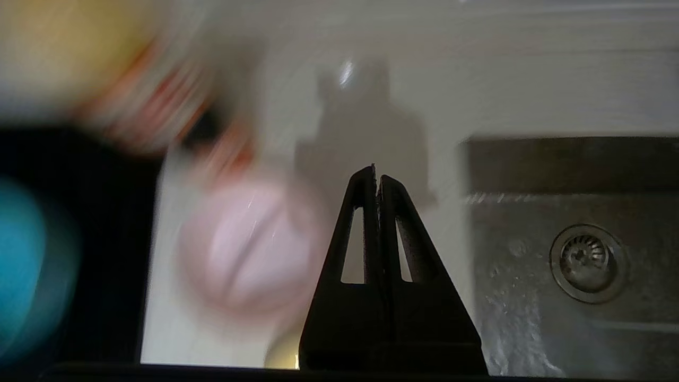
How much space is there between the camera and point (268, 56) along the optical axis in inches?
15.50

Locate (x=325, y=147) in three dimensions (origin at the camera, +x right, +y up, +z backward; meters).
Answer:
(-0.015, 0.051, -0.361)

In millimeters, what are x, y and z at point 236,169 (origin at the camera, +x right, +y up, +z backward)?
(-102, 27, -340)

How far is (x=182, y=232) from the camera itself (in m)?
0.343

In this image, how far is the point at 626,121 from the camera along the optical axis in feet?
1.168

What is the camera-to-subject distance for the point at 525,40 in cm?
38.3

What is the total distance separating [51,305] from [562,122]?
0.533m

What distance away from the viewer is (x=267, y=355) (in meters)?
0.311

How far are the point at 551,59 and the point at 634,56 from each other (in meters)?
0.091

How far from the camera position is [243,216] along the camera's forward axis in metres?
0.343

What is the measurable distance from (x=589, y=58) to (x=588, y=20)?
0.142 ft

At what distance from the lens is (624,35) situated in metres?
0.379

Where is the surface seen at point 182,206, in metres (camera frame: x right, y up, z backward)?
(-0.159, -0.010, -0.348)

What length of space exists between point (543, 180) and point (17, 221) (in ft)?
1.684

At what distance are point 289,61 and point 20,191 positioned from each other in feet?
1.030

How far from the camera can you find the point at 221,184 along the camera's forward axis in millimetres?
349

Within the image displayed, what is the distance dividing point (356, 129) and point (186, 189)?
187mm

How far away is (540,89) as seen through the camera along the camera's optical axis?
0.370 metres
